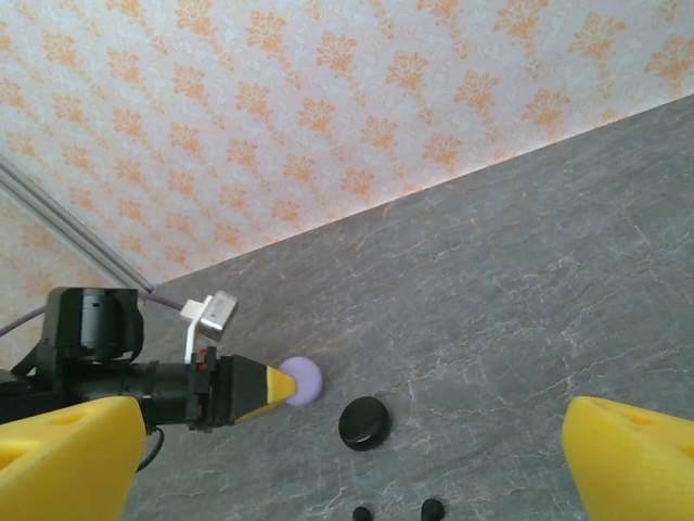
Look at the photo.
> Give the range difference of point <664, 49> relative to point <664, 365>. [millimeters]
181 mm
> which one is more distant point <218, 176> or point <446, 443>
point <218, 176>
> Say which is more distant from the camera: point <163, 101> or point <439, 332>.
point <163, 101>
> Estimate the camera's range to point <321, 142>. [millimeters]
638 mm
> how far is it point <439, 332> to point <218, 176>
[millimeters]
471 mm
